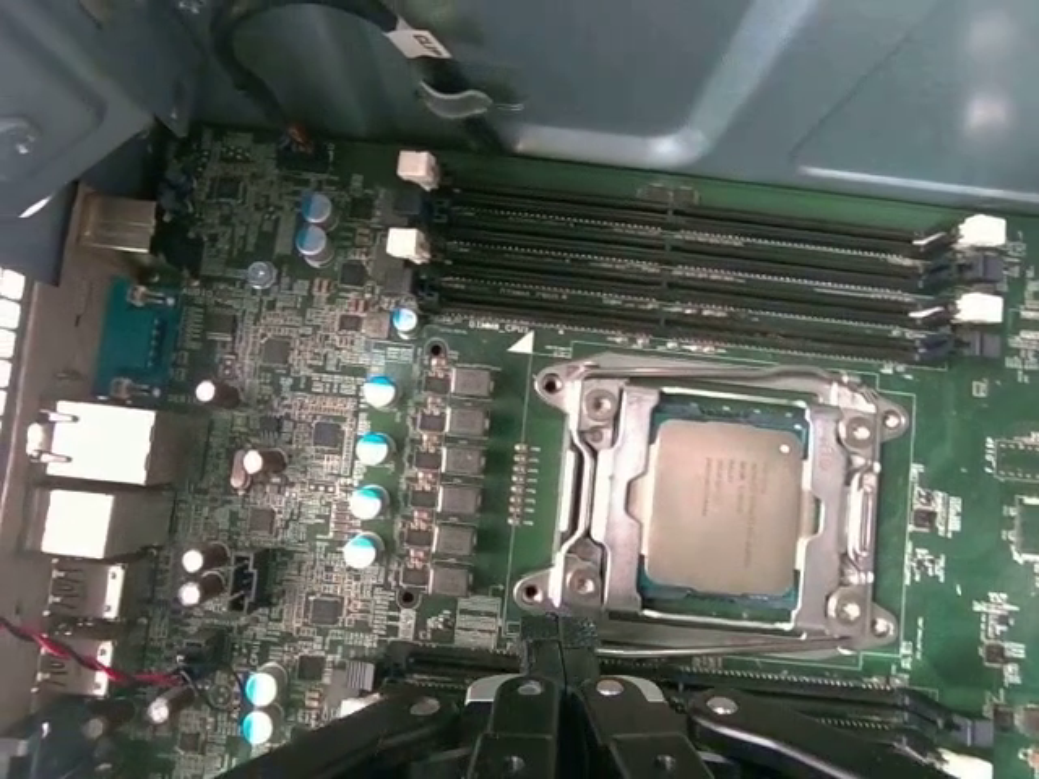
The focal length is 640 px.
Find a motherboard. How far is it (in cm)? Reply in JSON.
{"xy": [310, 408], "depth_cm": 17.7}
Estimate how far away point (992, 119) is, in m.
0.15
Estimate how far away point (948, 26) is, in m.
0.12
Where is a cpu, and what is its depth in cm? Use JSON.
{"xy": [723, 508], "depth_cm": 16.9}
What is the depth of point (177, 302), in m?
0.18
